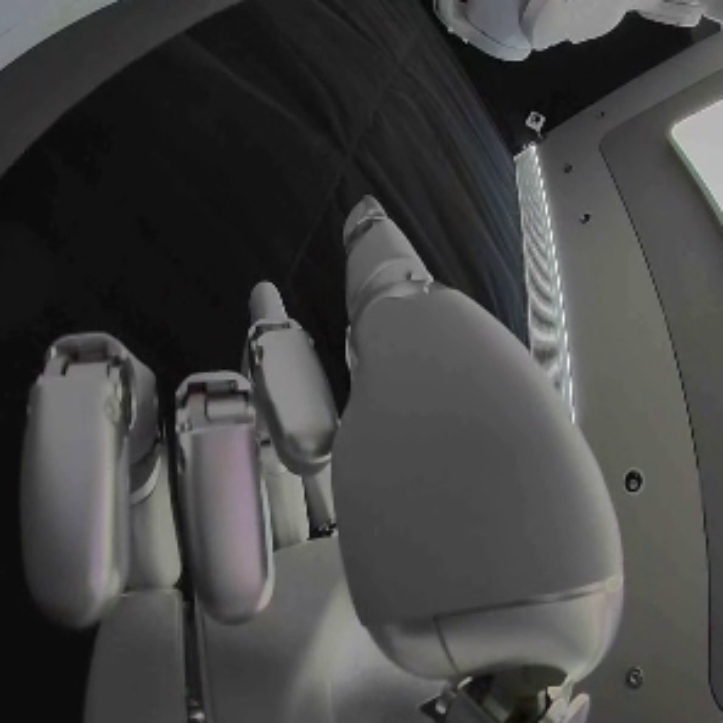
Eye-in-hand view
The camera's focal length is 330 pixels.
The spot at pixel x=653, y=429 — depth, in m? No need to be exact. about 1.1 m
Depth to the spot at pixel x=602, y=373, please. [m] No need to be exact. about 1.4 m
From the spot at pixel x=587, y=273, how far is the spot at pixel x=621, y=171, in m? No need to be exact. about 0.8 m
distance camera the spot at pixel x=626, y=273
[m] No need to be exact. about 1.5 m
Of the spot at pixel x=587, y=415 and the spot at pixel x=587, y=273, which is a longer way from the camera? the spot at pixel x=587, y=273
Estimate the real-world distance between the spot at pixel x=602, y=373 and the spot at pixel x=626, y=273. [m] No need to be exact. about 0.5 m
